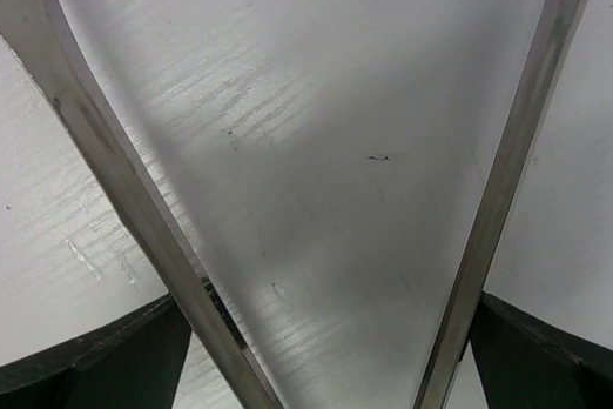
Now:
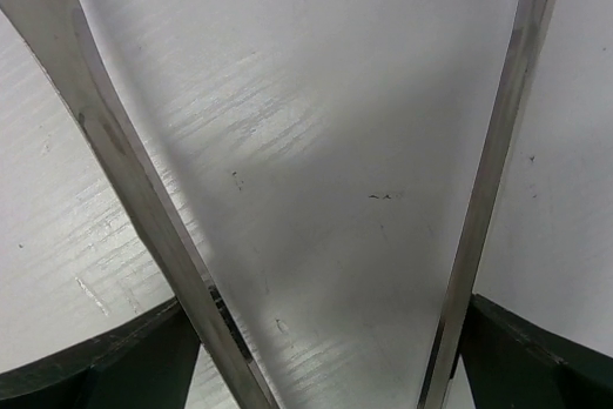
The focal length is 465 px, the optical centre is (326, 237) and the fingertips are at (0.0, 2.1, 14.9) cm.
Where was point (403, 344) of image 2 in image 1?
[406, 319]
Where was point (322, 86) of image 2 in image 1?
[317, 55]
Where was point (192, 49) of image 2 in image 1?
[172, 13]
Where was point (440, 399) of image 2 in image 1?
[447, 379]
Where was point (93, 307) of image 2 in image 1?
[85, 271]
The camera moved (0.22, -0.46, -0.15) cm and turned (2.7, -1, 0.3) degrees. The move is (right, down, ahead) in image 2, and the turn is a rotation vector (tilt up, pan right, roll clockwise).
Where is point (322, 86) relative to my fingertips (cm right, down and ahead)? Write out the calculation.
Same point in image 1: (317, 55)
Lens distortion: small
Corrected for the turn = (317, 55) rotated by (-2.7, 1, -0.3) degrees = (324, 80)
Shift in y = 80 − 86 = -6 px, too small to triangulate
Depth ≈ 13.5 cm
Right of the camera = (x − centre x) × depth / focal length = (322 − 326) × 13.5 / 465 = -0.1 cm
Down from the camera = (y − centre y) × depth / focal length = (86 − 237) × 13.5 / 465 = -4.4 cm
From the fingertips = (right, down, depth) − fingertips = (-0.1, -4.4, 13.5) − (0.0, 2.1, 14.9) = (-0.1, -6.5, -1.4) cm
Would the fingertips close on that exact spot? no
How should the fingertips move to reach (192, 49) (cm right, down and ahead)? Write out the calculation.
Same point in image 1: (172, 13)
Lens distortion: too large to triangulate
Depth ≈ 13.2 cm
Right of the camera = (x − centre x) × depth / focal length = (192 − 326) × 13.2 / 465 = -3.8 cm
Down from the camera = (y − centre y) × depth / focal length = (49 − 237) × 13.2 / 465 = -5.3 cm
From the fingertips = (right, down, depth) − fingertips = (-3.8, -5.3, 13.2) − (0.0, 2.1, 14.9) = (-3.8, -7.4, -1.7) cm
Would the fingertips close on that exact spot? no
